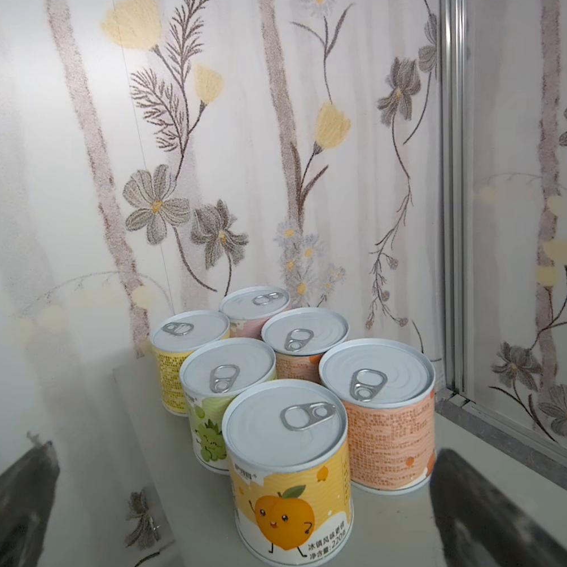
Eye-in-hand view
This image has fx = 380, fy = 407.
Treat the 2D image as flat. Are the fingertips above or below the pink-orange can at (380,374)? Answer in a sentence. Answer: The fingertips appear below the pink-orange can at (380,374) in the 2D image.
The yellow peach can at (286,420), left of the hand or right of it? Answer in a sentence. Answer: The answer is right.
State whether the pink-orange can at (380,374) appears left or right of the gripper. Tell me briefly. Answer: Right, that's it.
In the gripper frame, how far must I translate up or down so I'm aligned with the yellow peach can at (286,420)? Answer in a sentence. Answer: Go 104 millimetres down.
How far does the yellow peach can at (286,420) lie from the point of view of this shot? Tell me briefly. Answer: About 230 millimetres from the camera.
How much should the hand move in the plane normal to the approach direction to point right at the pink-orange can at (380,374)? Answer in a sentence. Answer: Go 96 millimetres right and 99 millimetres down.
